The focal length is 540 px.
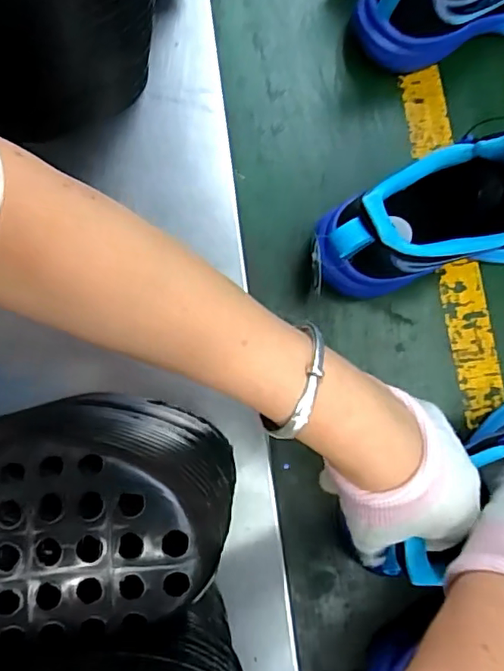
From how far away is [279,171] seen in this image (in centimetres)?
44.6

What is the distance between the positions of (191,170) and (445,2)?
0.721 feet

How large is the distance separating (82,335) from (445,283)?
31.6 cm

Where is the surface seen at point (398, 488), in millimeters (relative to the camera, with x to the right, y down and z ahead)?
(69, 73, 270)

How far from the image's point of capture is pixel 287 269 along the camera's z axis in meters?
0.438

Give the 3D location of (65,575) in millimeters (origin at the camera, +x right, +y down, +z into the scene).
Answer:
(-73, 92, 207)

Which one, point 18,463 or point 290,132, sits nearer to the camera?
point 18,463

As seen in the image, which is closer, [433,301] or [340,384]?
[340,384]

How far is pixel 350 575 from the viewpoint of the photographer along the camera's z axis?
40.3 cm

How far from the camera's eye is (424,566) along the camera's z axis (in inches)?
12.24

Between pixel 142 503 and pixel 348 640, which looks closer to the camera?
pixel 142 503

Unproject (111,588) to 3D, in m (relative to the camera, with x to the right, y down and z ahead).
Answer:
(-0.055, 0.096, 0.209)

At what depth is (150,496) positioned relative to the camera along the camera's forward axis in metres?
0.217

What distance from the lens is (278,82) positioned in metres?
0.443

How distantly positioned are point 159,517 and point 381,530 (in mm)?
132

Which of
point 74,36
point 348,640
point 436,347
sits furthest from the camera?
point 436,347

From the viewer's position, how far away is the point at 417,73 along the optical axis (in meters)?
0.462

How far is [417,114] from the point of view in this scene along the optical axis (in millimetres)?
460

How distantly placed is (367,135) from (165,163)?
178mm

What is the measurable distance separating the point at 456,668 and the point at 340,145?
378 mm

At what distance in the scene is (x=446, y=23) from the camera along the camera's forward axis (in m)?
0.412

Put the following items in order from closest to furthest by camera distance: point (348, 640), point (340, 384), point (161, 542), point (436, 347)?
1. point (161, 542)
2. point (340, 384)
3. point (348, 640)
4. point (436, 347)

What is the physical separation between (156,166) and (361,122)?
0.184 metres
